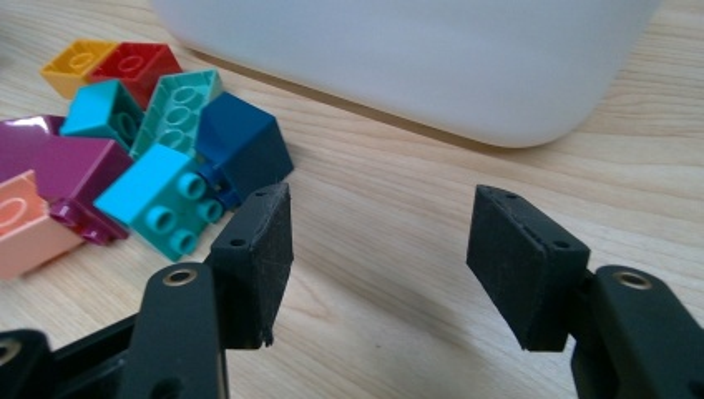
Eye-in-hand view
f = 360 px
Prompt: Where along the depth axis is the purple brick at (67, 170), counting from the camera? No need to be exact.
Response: Estimated at 13 centimeters.

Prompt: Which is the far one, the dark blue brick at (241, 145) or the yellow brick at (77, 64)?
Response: The yellow brick is deeper.

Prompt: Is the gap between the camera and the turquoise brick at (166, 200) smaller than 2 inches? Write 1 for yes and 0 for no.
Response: 0

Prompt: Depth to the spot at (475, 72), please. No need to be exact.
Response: 12 centimeters, roughly.

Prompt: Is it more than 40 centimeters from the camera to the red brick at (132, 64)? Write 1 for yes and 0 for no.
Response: 0

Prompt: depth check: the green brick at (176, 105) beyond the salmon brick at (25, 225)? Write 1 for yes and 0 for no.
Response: 1

